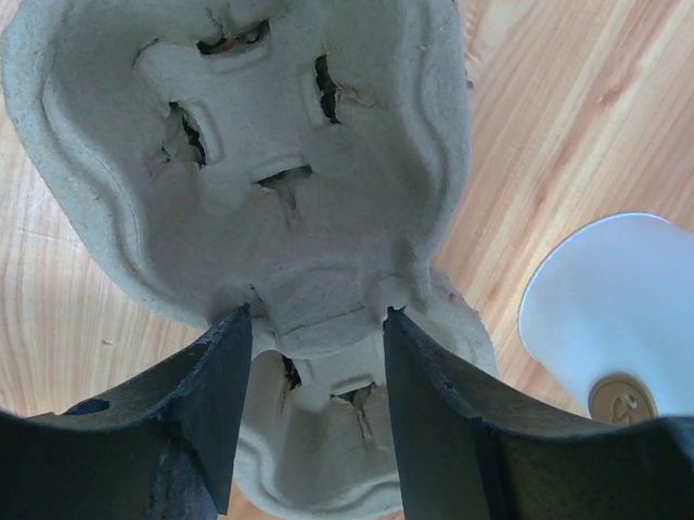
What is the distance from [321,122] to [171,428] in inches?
4.45

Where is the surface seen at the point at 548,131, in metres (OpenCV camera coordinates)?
(0.095, -0.061, 0.227)

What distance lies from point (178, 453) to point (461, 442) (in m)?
0.04

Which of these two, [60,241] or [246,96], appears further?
[60,241]

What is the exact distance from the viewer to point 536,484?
53 mm

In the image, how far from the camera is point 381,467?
0.20 meters

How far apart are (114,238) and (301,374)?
0.11 metres

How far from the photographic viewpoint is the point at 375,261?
14.2 centimetres

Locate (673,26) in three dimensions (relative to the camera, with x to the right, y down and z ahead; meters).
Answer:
(0.147, -0.105, 0.218)

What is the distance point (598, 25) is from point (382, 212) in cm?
14.6

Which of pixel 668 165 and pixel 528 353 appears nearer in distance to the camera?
pixel 668 165

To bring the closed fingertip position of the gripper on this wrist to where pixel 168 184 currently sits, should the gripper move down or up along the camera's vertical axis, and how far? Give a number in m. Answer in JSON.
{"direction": "up", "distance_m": 0.041}

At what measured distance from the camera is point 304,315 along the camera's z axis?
0.462ft

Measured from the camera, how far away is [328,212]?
0.15m

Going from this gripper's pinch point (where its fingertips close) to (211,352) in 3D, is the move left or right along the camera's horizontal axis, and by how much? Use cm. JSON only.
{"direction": "left", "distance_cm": 2.0}

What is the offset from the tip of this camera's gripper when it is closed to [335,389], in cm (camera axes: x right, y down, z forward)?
(0.4, 4.1, 6.5)

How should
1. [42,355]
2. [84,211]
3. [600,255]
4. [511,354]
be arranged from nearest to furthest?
[84,211]
[42,355]
[600,255]
[511,354]

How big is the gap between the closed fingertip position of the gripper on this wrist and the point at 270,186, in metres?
0.05

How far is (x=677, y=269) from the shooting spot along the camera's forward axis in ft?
0.71

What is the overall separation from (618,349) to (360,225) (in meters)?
0.14

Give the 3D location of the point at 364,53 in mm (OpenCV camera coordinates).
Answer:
(5, -55, 126)

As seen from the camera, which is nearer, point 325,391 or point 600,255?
point 325,391

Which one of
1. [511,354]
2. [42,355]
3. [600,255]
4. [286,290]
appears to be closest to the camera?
[286,290]

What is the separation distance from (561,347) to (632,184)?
0.309 feet

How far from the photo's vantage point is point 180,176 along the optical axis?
0.463 ft

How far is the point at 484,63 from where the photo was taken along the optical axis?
8.06 inches

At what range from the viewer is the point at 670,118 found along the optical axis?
0.24 m
